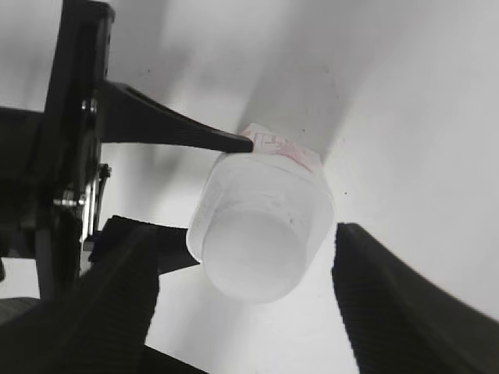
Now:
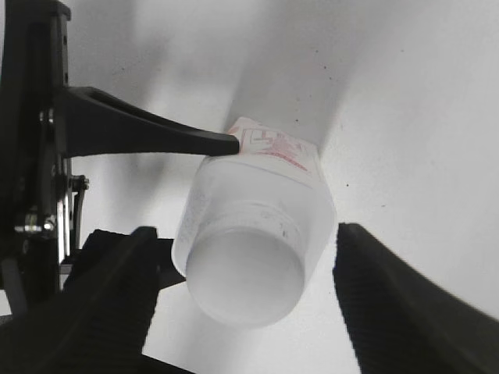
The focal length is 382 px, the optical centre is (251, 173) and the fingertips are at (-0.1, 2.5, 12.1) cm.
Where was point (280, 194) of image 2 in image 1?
[288, 189]
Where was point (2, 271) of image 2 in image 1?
[36, 240]
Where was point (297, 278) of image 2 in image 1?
[300, 259]
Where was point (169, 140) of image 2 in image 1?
[192, 136]
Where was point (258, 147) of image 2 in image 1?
[268, 149]
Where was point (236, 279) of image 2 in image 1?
[246, 257]
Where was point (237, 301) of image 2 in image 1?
[245, 277]
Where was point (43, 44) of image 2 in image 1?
[90, 42]
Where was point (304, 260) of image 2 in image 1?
[306, 246]
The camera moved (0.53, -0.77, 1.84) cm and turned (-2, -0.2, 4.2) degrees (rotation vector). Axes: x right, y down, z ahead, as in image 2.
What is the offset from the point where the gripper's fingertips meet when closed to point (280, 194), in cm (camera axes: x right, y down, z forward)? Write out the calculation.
In image 1: (288, 189)
Lens distortion: small
Corrected for the turn = (288, 189) rotated by (2, 0.2, -4.2) degrees = (290, 173)
Shift in y = 173 - 194 = -21 px
Pixels from centre = 173 - 173 = 0 px
Depth = (focal length * move down - pixels from centre * move ahead) / shift = (382 * (-0.77) - 0 * 1.84) / (-21) = (-294.14 - 0) / (-21) = -294.14 / (-21) = 14.0 cm
Right of the camera = (x - centre x) * depth / focal length = (280 - 251) * 14.0 / 382 = 1.1 cm
Down from the camera = (y - centre y) * depth / focal length = (194 - 173) * 14.0 / 382 = 0.8 cm
From the fingertips = (right, down, depth) - fingertips = (1.1, 0.8, 14.0) - (-0.1, 2.5, 12.1) = (1.2, -1.7, 1.9) cm
Between the fingers? no
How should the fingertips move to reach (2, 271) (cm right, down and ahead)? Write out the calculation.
In image 1: (36, 240)
Lens distortion: small
Corrected for the turn = (36, 240) rotated by (2, 0.2, -4.2) degrees = (44, 242)
Shift in x = 44 - 2 = 42 px
Pixels from centre = 44 - 251 = -207 px
Depth = (focal length * move right - pixels from centre * move ahead) / shift = (382 * 0.53 - (-207) * 1.84) / 42 = (202.46 - (-380.88)) / 42 = 583.34 / 42 = 13.9 cm
Right of the camera = (x - centre x) * depth / focal length = (2 - 251) * 13.9 / 382 = -9.1 cm
Down from the camera = (y - centre y) * depth / focal length = (271 - 173) * 13.9 / 382 = 3.6 cm
From the fingertips = (right, down, depth) - fingertips = (-9.1, 3.6, 13.9) - (-0.1, 2.5, 12.1) = (-9.0, 1.1, 1.8) cm
Between the fingers? no
